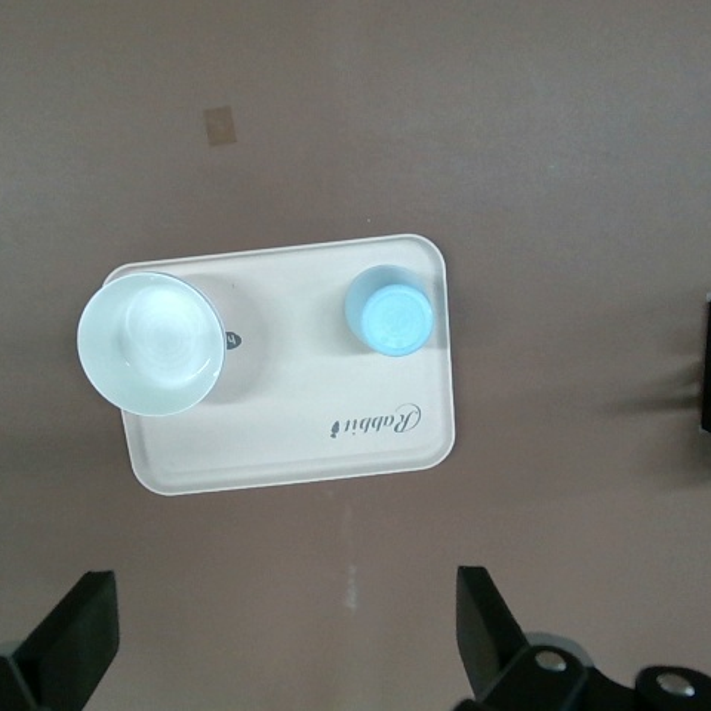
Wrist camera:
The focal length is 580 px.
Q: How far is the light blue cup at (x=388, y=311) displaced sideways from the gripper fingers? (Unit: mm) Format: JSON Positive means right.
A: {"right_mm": 56}
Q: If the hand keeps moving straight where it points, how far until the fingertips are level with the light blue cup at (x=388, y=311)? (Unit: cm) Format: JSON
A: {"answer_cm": 26.4}
